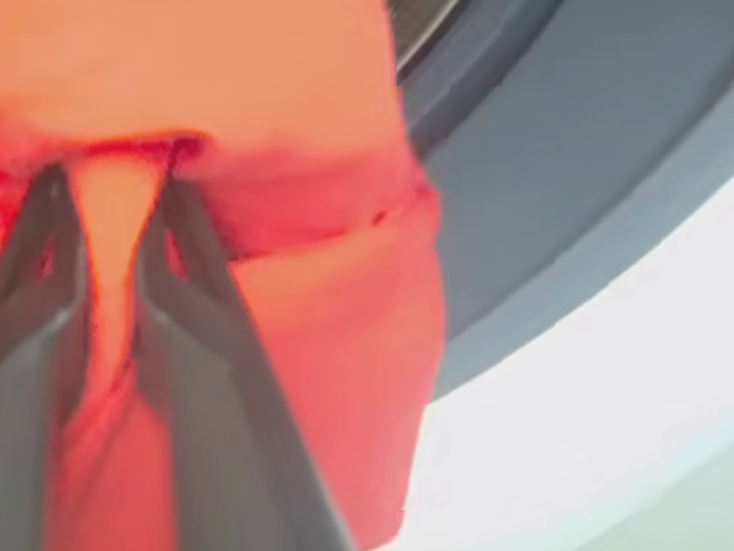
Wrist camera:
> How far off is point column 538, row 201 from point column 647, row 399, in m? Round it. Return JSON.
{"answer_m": 0.10}
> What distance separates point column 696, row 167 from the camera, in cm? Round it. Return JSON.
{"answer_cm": 22}
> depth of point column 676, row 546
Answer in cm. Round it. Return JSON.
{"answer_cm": 68}
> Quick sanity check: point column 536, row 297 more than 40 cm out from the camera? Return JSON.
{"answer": false}
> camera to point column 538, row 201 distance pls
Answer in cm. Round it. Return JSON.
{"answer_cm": 25}
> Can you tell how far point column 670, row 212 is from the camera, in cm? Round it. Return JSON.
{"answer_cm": 23}
